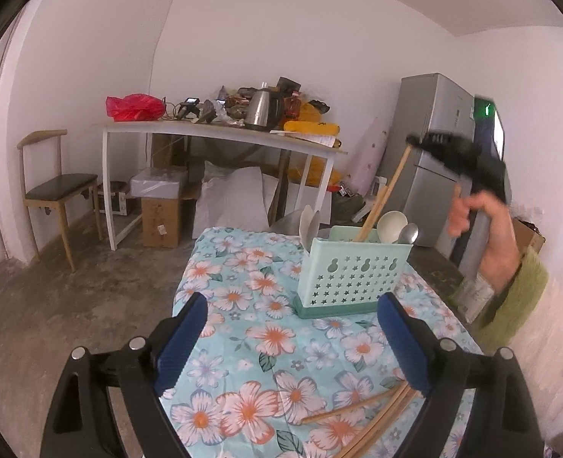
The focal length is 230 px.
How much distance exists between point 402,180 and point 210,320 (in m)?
1.99

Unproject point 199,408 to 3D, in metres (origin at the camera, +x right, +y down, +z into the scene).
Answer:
(-0.091, 0.191, 0.185)

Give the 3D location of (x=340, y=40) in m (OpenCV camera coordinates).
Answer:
(0.543, -1.809, 1.655)

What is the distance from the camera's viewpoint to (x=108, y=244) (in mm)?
1127

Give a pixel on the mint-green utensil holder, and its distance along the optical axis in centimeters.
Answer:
(350,275), 35.5 centimeters

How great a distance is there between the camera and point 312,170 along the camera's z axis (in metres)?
2.04

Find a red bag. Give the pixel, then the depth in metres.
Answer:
[135, 107], 0.798 metres

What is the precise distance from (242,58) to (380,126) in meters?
1.48

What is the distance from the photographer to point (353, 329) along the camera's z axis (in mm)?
333

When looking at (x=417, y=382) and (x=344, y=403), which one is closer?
(x=417, y=382)

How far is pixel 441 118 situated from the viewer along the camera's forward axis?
1447 millimetres

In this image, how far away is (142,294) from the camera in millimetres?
898

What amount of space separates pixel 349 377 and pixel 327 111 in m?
2.06

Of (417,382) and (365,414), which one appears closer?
(417,382)

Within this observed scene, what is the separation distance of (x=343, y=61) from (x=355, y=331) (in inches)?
90.80

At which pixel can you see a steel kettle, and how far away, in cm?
[265, 110], 98.8 cm

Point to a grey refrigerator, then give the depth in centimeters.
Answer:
[422, 197], 175.7 centimeters

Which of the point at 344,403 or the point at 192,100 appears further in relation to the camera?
the point at 192,100

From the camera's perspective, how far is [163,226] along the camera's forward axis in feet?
3.92

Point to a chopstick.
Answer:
[385, 195]

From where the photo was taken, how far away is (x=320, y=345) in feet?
1.00

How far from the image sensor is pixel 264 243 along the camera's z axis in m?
0.55

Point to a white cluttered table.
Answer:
(221, 134)
